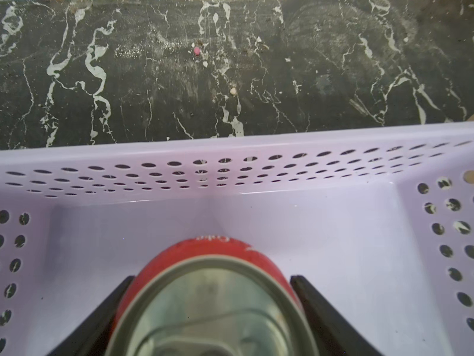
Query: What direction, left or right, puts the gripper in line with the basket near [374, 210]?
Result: right
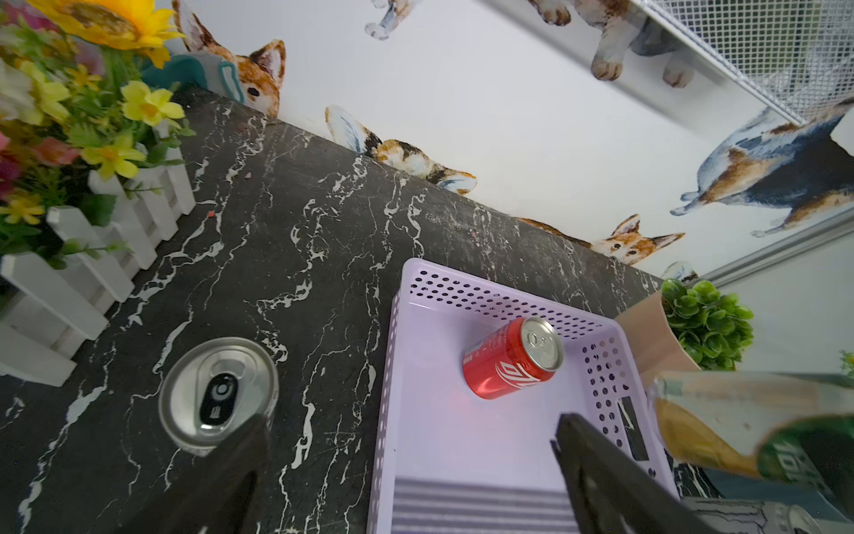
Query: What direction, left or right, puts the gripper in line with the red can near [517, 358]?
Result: right
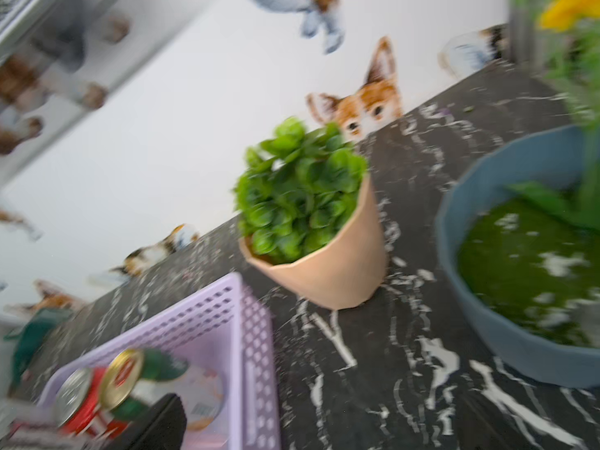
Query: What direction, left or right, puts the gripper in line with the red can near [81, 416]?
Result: left
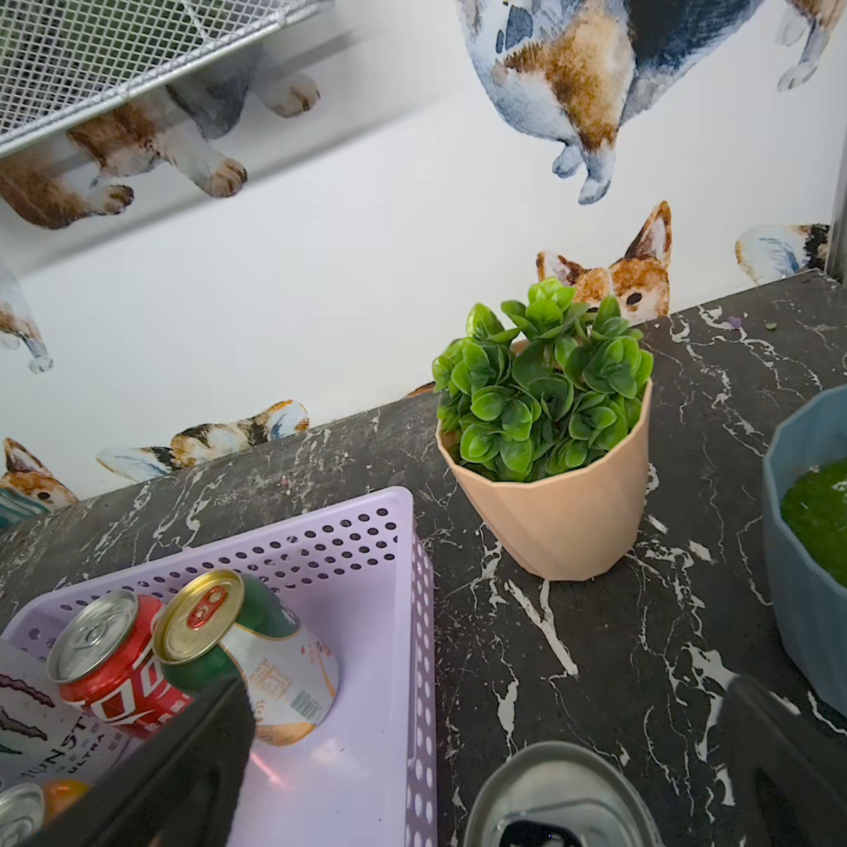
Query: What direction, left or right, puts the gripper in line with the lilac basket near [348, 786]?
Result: left
